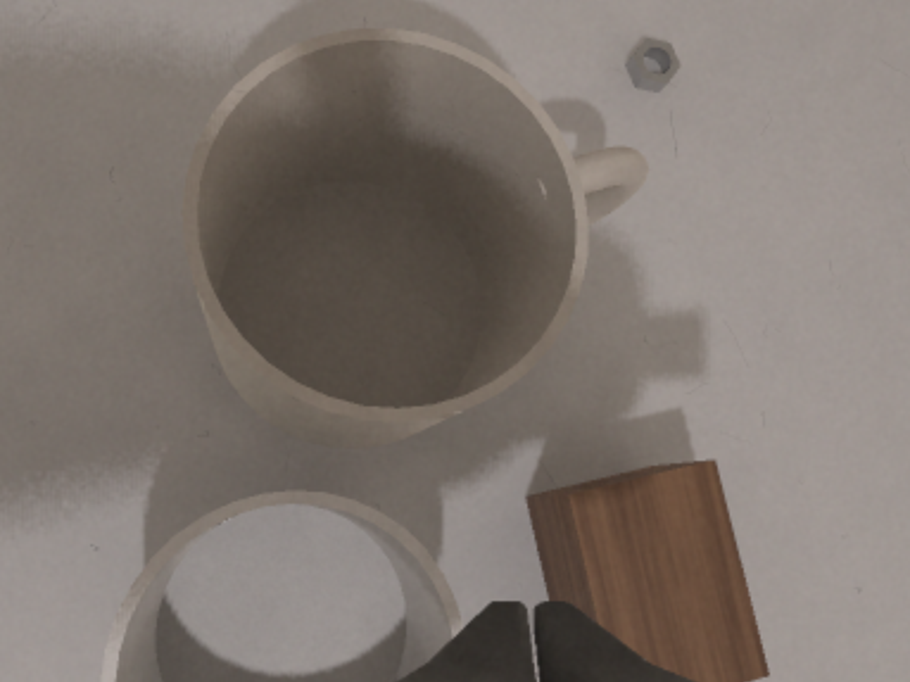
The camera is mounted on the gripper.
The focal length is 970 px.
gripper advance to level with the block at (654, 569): 10 centimetres.
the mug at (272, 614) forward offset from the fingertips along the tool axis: 11 centimetres.
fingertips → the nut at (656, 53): 24 centimetres.
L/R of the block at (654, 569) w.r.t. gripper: Right.
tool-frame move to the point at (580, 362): 3 centimetres to the right, 1 centimetre up, 16 centimetres forward.
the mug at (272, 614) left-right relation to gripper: Left.
